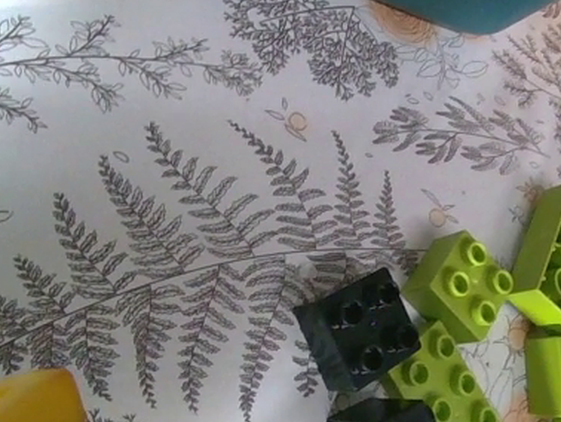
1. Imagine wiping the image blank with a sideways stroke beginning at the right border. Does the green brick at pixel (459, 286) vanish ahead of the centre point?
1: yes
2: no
1
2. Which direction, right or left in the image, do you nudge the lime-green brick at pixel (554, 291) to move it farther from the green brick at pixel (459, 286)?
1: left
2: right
2
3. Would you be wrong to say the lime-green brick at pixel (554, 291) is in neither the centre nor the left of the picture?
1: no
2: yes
1
